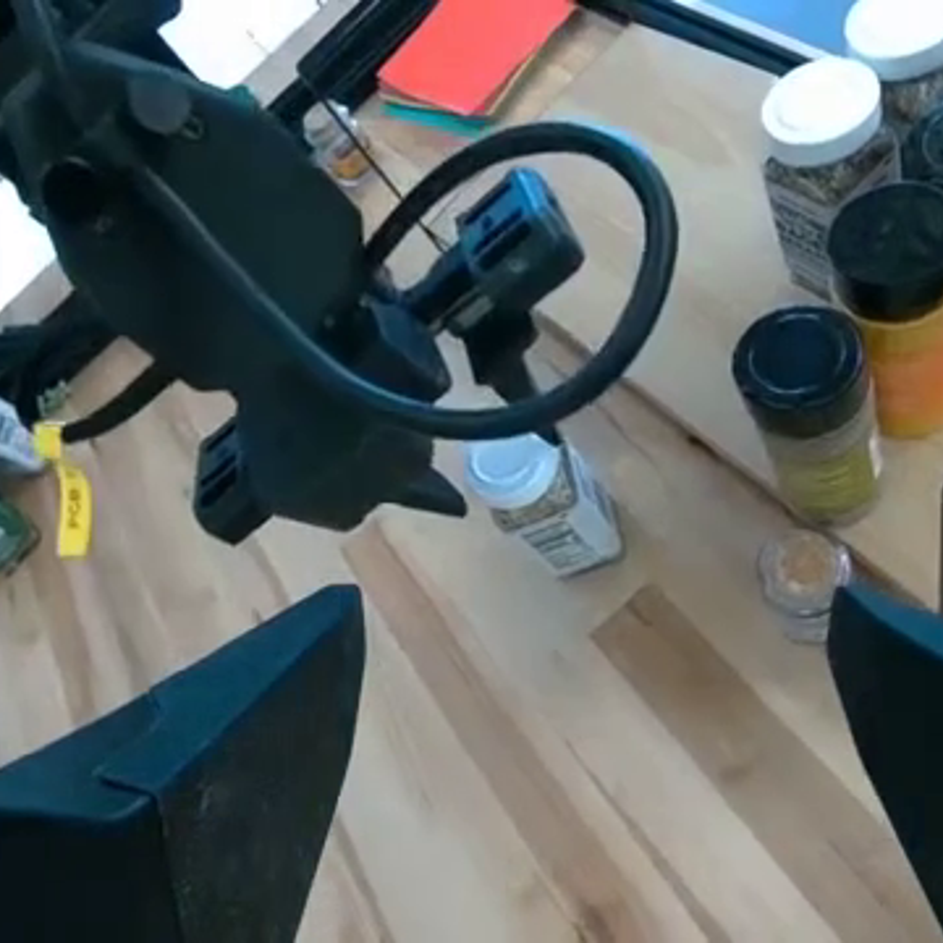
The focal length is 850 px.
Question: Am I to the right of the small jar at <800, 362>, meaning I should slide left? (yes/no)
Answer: No

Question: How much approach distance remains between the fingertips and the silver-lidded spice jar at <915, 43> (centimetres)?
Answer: 26.7 cm

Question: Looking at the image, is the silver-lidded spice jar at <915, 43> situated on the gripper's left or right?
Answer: Right

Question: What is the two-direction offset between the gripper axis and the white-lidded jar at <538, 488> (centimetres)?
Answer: 0.4 cm to the left and 8.0 cm down

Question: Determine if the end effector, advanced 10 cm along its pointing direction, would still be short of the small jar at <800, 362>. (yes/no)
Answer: Yes

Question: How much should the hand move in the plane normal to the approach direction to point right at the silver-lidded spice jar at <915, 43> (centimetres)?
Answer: 14.1 cm to the right and 9.7 cm up

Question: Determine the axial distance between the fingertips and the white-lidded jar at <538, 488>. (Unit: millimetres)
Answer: 249 mm

